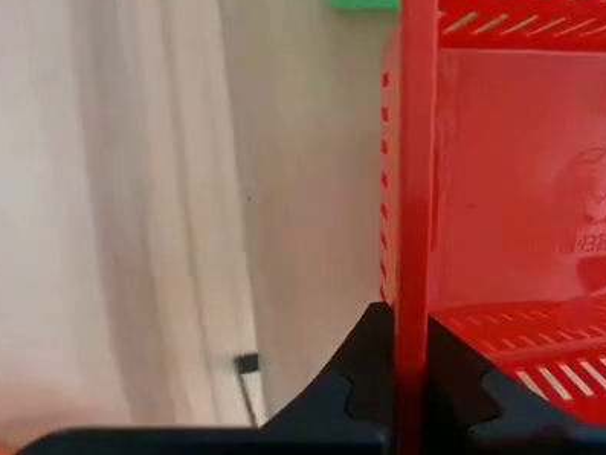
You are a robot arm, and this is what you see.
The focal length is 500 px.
[request] Which one is deeper in the image, point (141, 187) or point (502, 125)? Answer in a sentence.
[reply] I'd go with point (141, 187).
[request] How far into the scene is point (391, 390), counting from the camera? Tell me briefly.
[reply] Roughly 6.7 cm.
[request] Quick one: depth of point (509, 132)? Tell me briefly.
[reply] 20.0 cm.
[request] Tell me: point (551, 6) or point (370, 255), which is nearer the camera? Tell me briefly.
[reply] Point (551, 6), by the look of it.
